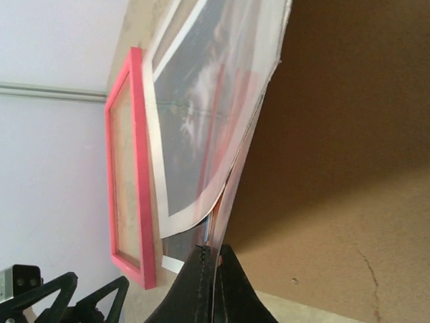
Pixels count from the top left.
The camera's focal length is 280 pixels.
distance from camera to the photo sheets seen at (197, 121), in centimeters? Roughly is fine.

31 cm.

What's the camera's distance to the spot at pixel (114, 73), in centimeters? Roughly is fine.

77 cm.

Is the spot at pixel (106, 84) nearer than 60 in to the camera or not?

Yep.

